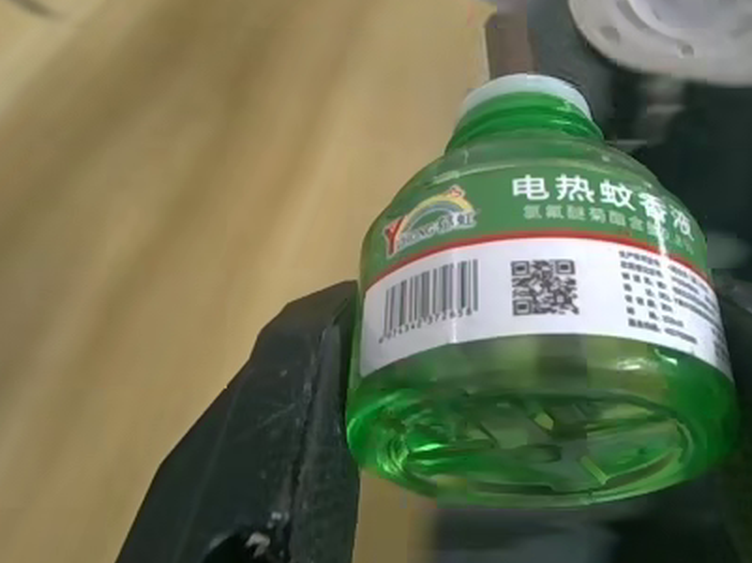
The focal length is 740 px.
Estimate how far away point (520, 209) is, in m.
0.07
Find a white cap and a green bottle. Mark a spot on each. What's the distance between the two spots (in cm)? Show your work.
White cap: pixel (524, 83), depth ≈ 10.0 cm
Green bottle: pixel (539, 365), depth ≈ 6.6 cm
Difference across the image ≈ 3.2 cm
Depth difference = 10.0 − 6.6 = 3.4 cm
Distance = √(difference across the image² + depth difference²) = √(3.2² + 3.4²) = 4.7 cm
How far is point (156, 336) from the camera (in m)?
0.32
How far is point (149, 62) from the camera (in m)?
0.40
